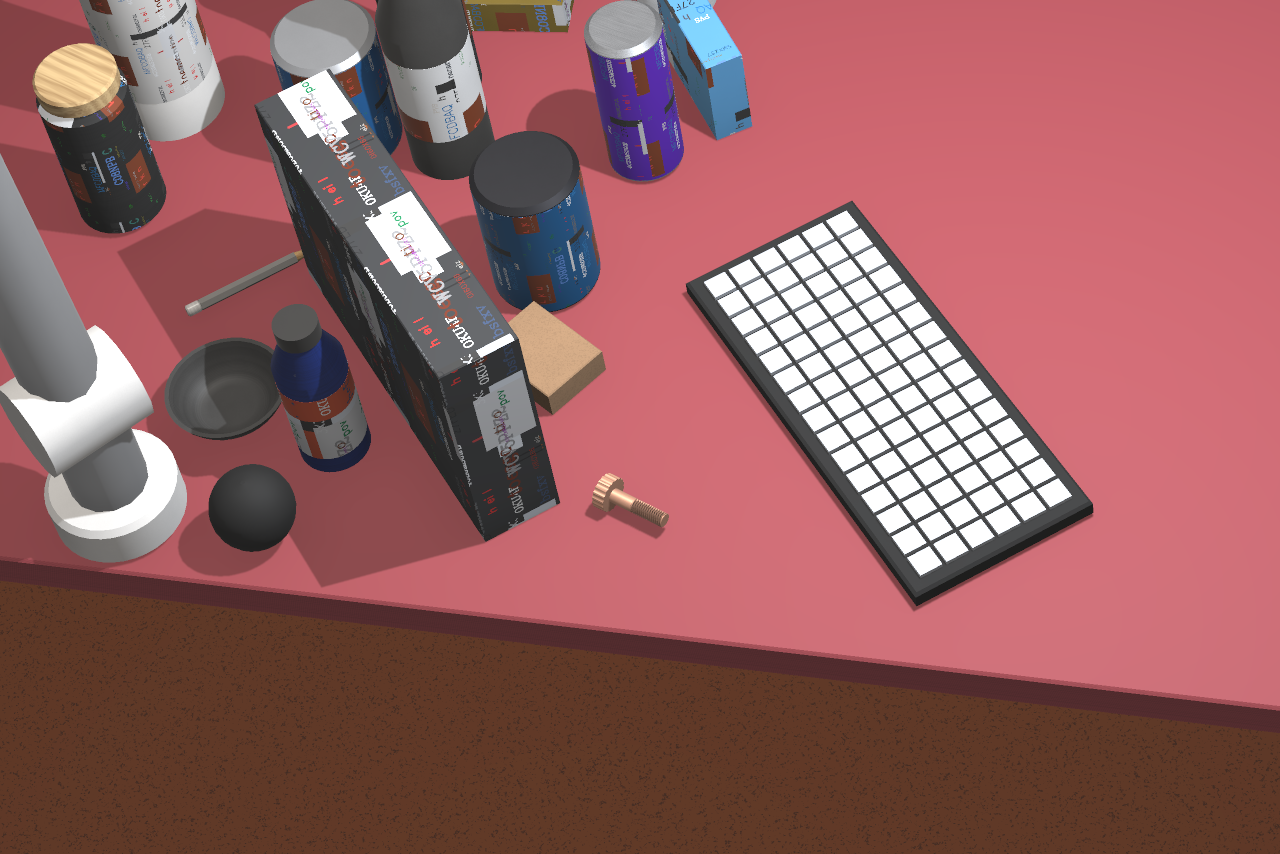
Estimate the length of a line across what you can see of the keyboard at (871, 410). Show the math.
Actual size ≈ 13.2 cm
Opposite edges: (808, 457), (964, 343)
Size in pixels = √((964 - 808)² + (457 - 343)²) = 193 px
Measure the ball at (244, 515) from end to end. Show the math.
Actual size ≈ 5.6 cm
Opposite edges: (221, 538), (283, 477)
Size in pixels = √((283 - 221)² + (538 - 477)²) = 87 px
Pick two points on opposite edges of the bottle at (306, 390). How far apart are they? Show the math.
Actual size ≈ 4.7 cm
Opposite edges: (281, 399), (351, 376)
Size in pixels = √((351 - 281)² + (399 - 376)²) = 74 px
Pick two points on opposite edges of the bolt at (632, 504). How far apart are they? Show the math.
Actual size ≈ 5.2 cm
Opposite edges: (595, 486), (666, 521)
Size in pixels = √((666 - 595)² + (521 - 486)²) = 79 px
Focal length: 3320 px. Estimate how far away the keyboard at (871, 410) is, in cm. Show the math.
Distance = focal length × actual size / size in pixels = 3320 × 13.2 / 193 = 227.1 cm
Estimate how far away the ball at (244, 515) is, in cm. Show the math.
Distance = focal length × actual size / size in pixels = 3320 × 5.6 / 87 = 213.7 cm
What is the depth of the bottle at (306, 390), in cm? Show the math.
Distance = focal length × actual size / size in pixels = 3320 × 4.7 / 74 = 210.9 cm
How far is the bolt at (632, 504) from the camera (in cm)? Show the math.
Distance = focal length × actual size / size in pixels = 3320 × 5.2 / 79 = 218.5 cm
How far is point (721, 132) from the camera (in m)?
2.32
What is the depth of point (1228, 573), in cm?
206.0
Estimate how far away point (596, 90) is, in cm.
225.4
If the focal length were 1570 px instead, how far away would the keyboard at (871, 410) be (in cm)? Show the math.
Distance = focal length × actual size / size in pixels = 1570 × 13.2 / 193 = 107.4 cm
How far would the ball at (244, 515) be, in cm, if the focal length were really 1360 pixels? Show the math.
Distance = focal length × actual size / size in pixels = 1360 × 5.6 / 87 = 87.5 cm
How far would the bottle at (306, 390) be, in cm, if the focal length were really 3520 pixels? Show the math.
Distance = focal length × actual size / size in pixels = 3520 × 4.7 / 74 = 223.6 cm
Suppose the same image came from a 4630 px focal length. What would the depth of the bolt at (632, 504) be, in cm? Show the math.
Distance = focal length × actual size / size in pixels = 4630 × 5.2 / 79 = 304.8 cm
